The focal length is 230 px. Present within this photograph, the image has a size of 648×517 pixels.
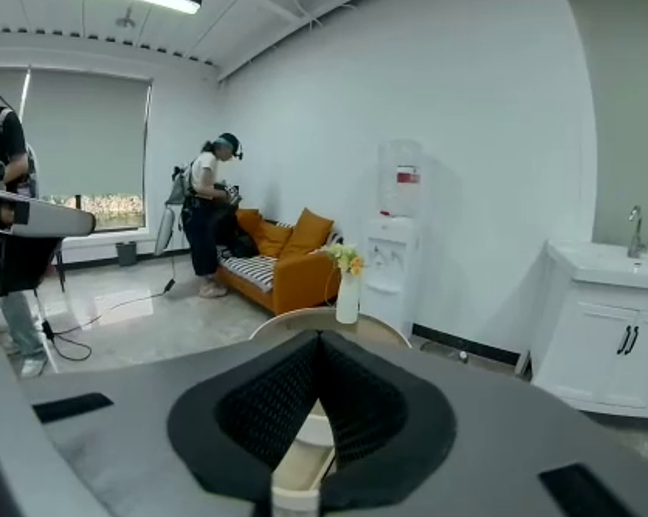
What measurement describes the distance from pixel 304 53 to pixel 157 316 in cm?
273.9

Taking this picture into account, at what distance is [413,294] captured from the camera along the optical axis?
1.46 metres

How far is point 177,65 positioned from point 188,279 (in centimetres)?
291.5

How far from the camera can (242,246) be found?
2034mm

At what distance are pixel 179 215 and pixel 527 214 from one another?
12.291 feet

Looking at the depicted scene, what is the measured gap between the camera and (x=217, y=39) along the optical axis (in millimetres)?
1946

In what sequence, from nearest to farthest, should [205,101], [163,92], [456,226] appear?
1. [456,226]
2. [163,92]
3. [205,101]

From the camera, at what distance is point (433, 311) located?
5.055 feet

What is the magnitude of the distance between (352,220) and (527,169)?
1.23 metres

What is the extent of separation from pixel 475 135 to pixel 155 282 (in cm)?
307.4

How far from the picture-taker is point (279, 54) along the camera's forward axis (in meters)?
1.97

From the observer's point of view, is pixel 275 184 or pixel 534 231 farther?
pixel 275 184

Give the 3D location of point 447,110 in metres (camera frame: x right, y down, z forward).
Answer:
(0.777, -0.886, 1.170)

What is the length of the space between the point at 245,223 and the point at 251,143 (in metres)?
1.00

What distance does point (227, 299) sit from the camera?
2063mm

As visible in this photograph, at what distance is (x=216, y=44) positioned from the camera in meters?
2.04

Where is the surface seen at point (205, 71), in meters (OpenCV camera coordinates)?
(-1.781, -2.677, 2.547)

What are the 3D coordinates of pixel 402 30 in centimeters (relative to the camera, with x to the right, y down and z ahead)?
(58.3, -160.8, 115.2)

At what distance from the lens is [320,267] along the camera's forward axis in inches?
67.54

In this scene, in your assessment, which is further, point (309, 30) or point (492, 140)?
point (309, 30)

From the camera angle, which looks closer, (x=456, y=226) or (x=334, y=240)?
(x=456, y=226)

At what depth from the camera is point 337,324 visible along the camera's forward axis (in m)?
1.03

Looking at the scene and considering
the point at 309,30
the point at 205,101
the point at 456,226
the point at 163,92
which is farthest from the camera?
the point at 205,101
